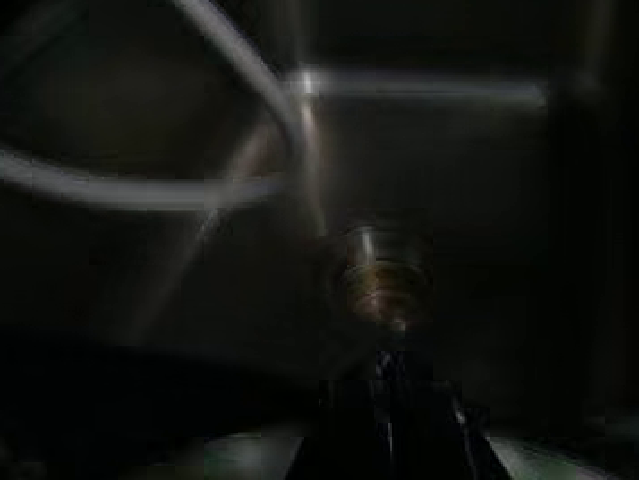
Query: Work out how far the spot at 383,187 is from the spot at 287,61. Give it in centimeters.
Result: 16.2 cm
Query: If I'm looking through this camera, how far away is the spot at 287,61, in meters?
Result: 0.656 m
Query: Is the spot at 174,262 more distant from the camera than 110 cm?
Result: No
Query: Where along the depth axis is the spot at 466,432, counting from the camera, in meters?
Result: 0.091 m
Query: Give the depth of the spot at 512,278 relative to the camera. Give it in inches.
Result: 19.4 in
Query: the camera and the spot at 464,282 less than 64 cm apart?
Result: Yes
